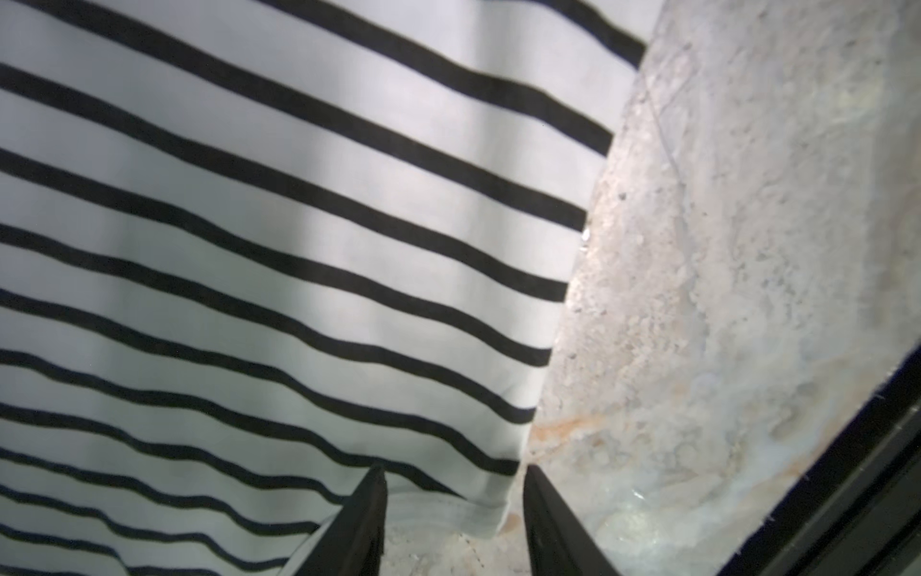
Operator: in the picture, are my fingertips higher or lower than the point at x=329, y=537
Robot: higher
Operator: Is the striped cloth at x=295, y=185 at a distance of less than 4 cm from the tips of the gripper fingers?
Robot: no
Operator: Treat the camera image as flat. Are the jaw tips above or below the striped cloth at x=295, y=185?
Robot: below
